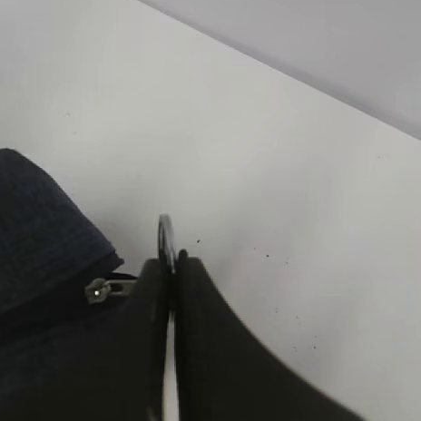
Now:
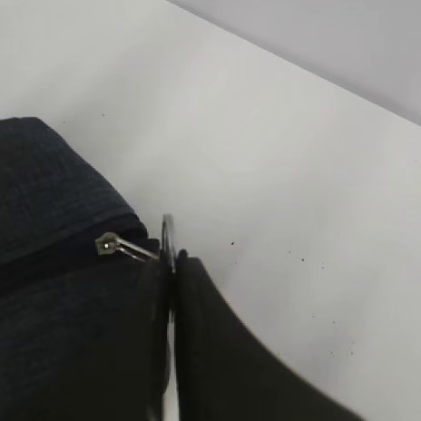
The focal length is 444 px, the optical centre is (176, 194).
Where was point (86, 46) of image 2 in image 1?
[49, 42]
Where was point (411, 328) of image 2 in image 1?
[369, 321]
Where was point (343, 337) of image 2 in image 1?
[302, 330]
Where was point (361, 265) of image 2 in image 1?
[321, 259]
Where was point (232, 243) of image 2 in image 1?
[194, 239]
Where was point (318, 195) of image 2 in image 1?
[281, 190]
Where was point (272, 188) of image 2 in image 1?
[235, 184]
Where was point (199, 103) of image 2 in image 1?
[163, 100]
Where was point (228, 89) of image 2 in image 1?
[192, 85]
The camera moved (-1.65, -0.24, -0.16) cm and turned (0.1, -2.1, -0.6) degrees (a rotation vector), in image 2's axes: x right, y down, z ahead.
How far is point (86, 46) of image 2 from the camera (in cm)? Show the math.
Same point in image 1: (49, 42)
Lens distortion: small
Without the rotation = (49, 42) rotated by (-0.1, 2.1, 0.6) degrees = (68, 43)
Parallax in x = 68 − 86 = -18 px
Pixels from centre = 68 − 176 = -108 px
Depth = (focal length × move right − pixels from centre × move ahead) / parallax = (444 × (-1.65) − (-108) × (-0.16)) / (-18) = (-732.6 − 17.28) / (-18) = -749.88 / (-18) = 41.7 cm
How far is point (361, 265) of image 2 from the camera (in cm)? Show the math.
Same point in image 1: (321, 259)
Lens distortion: small
Without the rotation = (321, 259) rotated by (-0.1, 2.1, 0.6) degrees = (339, 262)
Parallax in x = 339 − 361 = -22 px
Pixels from centre = 339 − 176 = 163 px
Depth = (focal length × move right − pixels from centre × move ahead) / parallax = (444 × (-1.65) − 163 × (-0.16)) / (-22) = (-732.6 − (-26.08)) / (-22) = -706.52 / (-22) = 32.1 cm
